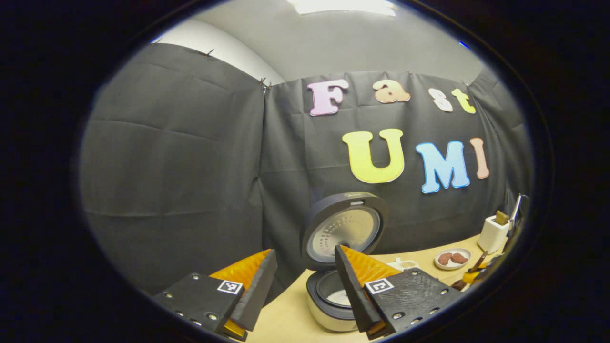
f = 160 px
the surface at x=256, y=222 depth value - 35.9 in.
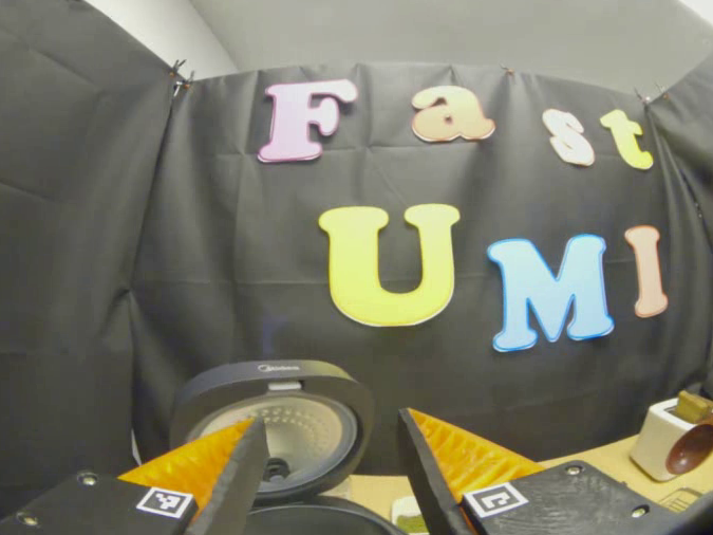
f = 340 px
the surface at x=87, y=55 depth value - 22.7 in.
